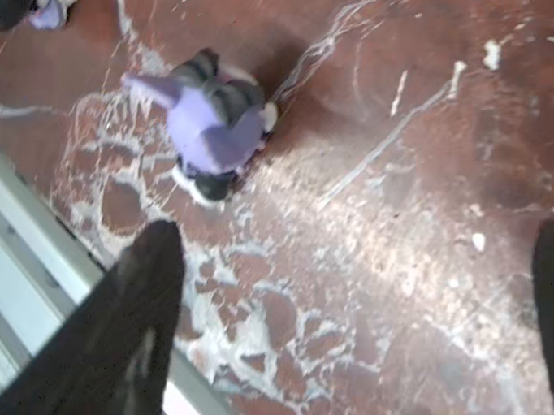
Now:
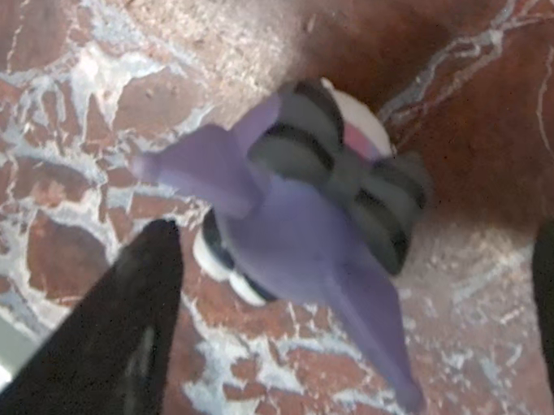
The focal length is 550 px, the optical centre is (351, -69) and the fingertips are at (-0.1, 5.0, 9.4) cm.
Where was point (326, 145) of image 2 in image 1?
[206, 71]
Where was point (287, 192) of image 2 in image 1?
[188, 95]
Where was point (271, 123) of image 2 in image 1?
[182, 62]
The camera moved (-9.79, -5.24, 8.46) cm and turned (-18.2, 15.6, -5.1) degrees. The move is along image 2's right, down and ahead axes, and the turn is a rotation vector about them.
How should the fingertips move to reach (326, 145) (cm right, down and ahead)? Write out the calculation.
Match in image 1: (206, 71)
Lens distortion: small
With the camera's turn undone = (206, 71) rotated by (18.2, -15.6, 5.1) degrees = (29, -123)
Disparity in x = 29 - 326 = -297 px
Pixels from centre = 29 - 351 = -322 px
Depth = (focal length * move right - pixels from centre * move ahead) / disparity = (550 * (-9.79) - (-322) * 8.46) / (-297) = (-5384.5 - (-2724.12)) / (-297) = -2660.38 / (-297) = 9.0 cm
Right of the camera ~ -0.4 cm
Down from the camera ~ 3.3 cm
From the fingertips = (right, down, depth) - fingertips = (-0.4, 3.3, 9.0) - (-0.1, 5.0, 9.4) = (-0.3, -1.7, -0.4) cm
If I closed now, would that point be between the fingertips? no
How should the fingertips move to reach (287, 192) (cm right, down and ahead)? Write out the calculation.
Match in image 1: (188, 95)
Lens distortion: small
With the camera's turn undone = (188, 95) rotated by (18.2, -15.6, 5.1) degrees = (8, -99)
Disparity in y = -99 - 192 = -291 px
Pixels from centre = -99 - (-69) = -30 px
Depth = (focal length * move down - pixels from centre * move ahead) / disparity = (550 * (-5.24) - (-30) * 8.46) / (-291) = (-2882 - (-253.8)) / (-291) = -2628.2 / (-291) = 9.0 cm
Right of the camera ~ -1.0 cm
Down from the camera ~ 4.0 cm
From the fingertips = (right, down, depth) - fingertips = (-1.0, 4.0, 9.0) - (-0.1, 5.0, 9.4) = (-0.9, -1.0, -0.4) cm
If I closed now, would that point be between the fingertips? maybe
